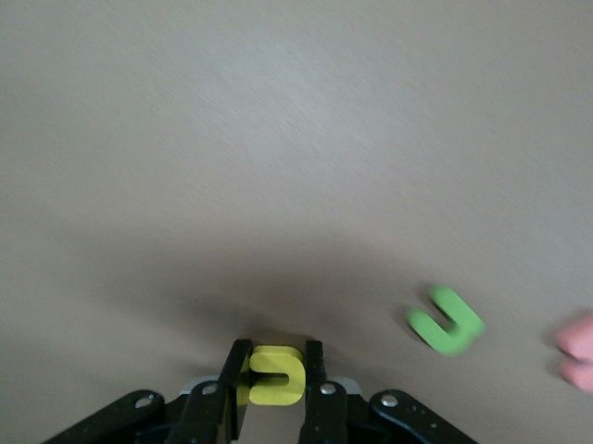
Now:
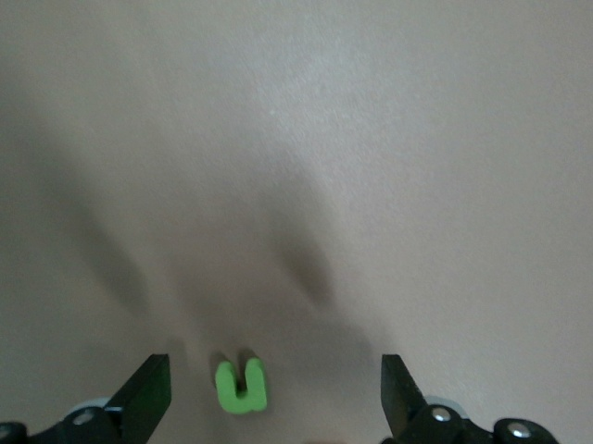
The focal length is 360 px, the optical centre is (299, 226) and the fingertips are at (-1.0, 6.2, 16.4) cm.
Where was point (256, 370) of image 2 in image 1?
[451, 298]
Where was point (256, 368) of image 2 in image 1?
[449, 296]
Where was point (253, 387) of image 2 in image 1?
[459, 314]
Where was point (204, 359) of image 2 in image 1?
[388, 320]
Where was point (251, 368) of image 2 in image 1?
[444, 300]
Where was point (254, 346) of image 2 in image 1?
[427, 276]
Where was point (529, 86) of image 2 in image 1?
out of view
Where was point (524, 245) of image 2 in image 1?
out of view
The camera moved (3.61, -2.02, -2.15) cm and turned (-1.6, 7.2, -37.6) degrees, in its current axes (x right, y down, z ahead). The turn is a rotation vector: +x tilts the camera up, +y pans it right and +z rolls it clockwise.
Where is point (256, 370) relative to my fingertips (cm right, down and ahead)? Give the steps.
Match in image 1: (451, 298)
Lens distortion: small
With the camera's turn undone = (451, 298) rotated by (1.6, -7.2, 37.6) degrees = (334, 347)
Shift in x = 334 - 256 = 78 px
Pixels from centre = 334 - 299 = 35 px
Depth = (focal length * move right - pixels from centre * move ahead) / shift = (360 * 3.61 - 35 * (-2.15)) / 78 = (1299.6 - (-75.25)) / 78 = 1374.85 / 78 = 17.6 cm
Right of the camera = (x - centre x) * depth / focal length = (256 - 299) * 17.6 / 360 = -2.1 cm
Down from the camera = (y - centre y) * depth / focal length = (370 - 226) * 17.6 / 360 = 7.0 cm
Offset = (right, down, depth) - fingertips = (-2.1, 7.0, 17.6) - (-1.0, 6.2, 16.4) = (-1.1, 0.8, 1.2) cm
Would closing now pinch that exact spot? maybe
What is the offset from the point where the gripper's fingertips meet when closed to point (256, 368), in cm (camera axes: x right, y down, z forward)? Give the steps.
Match in image 1: (449, 296)
Lens distortion: small
With the camera's turn undone = (449, 296) rotated by (1.6, -7.2, 37.6) degrees = (334, 344)
Shift in x = 334 - 256 = 78 px
Pixels from centre = 334 - 299 = 35 px
Depth = (focal length * move right - pixels from centre * move ahead) / shift = (360 * 3.61 - 35 * (-2.15)) / 78 = (1299.6 - (-75.25)) / 78 = 1374.85 / 78 = 17.6 cm
Right of the camera = (x - centre x) * depth / focal length = (256 - 299) * 17.6 / 360 = -2.1 cm
Down from the camera = (y - centre y) * depth / focal length = (368 - 226) * 17.6 / 360 = 6.9 cm
Offset = (right, down, depth) - fingertips = (-2.1, 6.9, 17.6) - (-1.0, 6.2, 16.4) = (-1.1, 0.7, 1.2) cm
Would closing now pinch that exact spot? maybe
